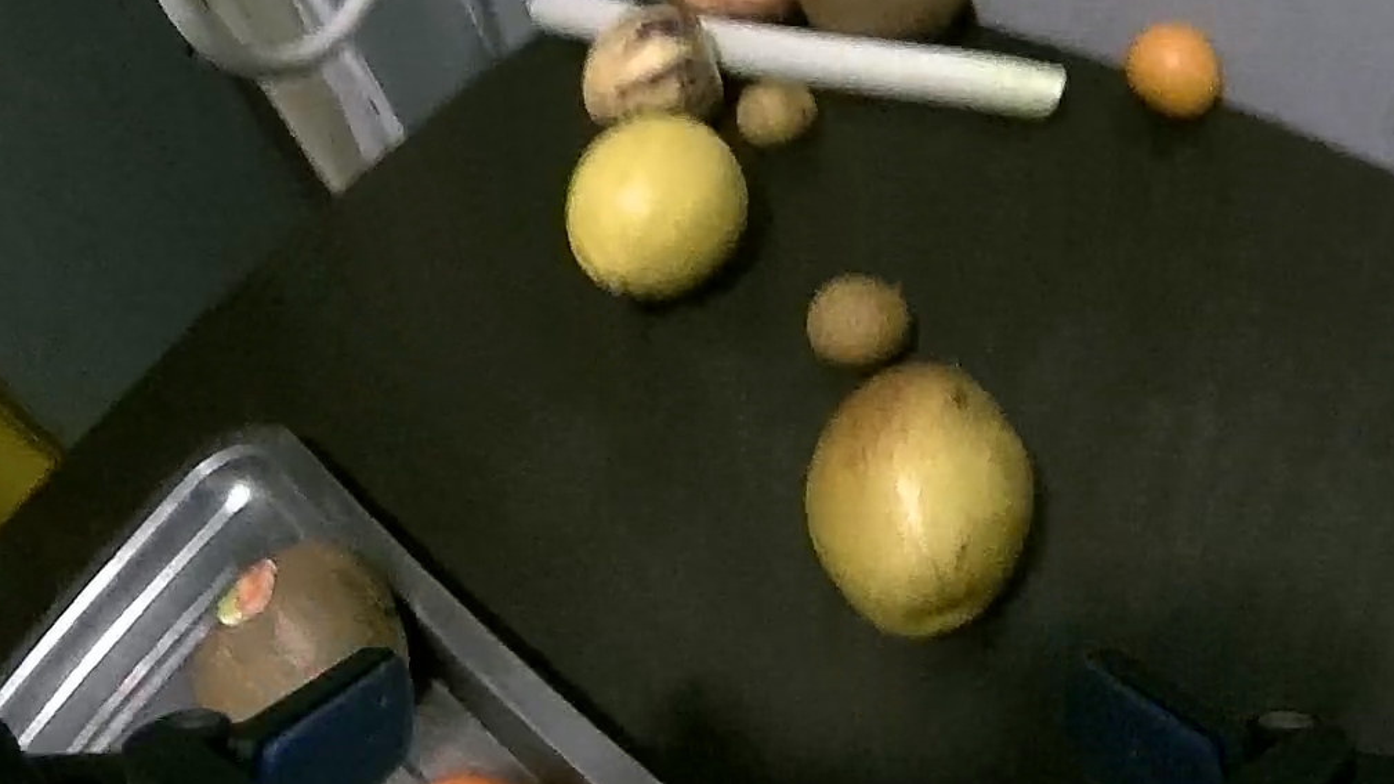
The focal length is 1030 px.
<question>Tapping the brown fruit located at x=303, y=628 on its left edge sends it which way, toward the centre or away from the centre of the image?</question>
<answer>Toward the centre.</answer>
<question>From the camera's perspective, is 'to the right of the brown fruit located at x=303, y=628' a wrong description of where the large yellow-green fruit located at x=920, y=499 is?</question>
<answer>No.</answer>
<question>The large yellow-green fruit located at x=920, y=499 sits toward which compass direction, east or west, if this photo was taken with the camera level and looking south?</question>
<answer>West.</answer>
